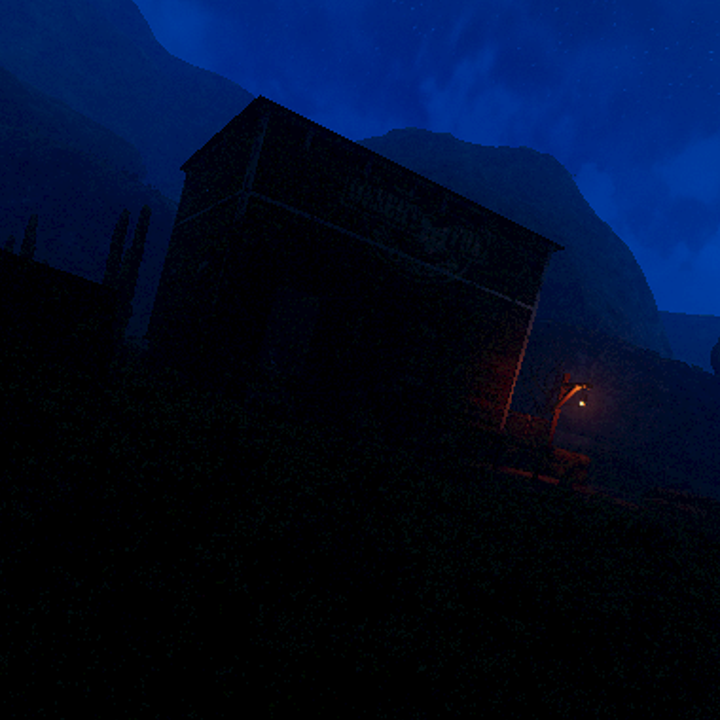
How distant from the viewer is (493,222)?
18.8 m

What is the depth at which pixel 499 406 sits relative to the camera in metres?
19.5

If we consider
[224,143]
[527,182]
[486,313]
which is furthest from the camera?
[527,182]

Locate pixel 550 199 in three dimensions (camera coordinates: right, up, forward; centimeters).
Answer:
(1903, 1574, 6320)

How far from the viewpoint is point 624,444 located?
32.1 meters

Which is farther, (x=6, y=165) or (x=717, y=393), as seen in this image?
(x=6, y=165)

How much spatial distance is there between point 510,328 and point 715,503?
799cm

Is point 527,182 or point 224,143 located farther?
point 527,182

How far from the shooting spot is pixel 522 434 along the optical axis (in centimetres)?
2025

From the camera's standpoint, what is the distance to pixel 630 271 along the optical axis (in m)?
59.7

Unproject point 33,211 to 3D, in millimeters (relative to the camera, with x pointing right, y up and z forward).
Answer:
(-20913, 9356, 39158)

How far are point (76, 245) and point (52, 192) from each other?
14.3ft

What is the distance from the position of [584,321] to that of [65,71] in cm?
7478

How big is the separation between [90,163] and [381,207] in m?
35.1

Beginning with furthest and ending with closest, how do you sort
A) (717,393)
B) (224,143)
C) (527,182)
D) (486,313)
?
(527,182), (717,393), (486,313), (224,143)

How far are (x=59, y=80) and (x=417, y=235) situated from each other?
79.6m

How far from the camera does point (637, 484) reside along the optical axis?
25.5 metres

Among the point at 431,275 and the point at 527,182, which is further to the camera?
the point at 527,182

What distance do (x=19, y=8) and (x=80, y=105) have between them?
16.7m

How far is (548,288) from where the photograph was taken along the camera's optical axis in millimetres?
47553

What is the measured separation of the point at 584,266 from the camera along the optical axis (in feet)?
168

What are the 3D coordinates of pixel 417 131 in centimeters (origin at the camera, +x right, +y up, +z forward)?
(612, 2413, 6779)

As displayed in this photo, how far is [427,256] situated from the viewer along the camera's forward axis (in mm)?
17729
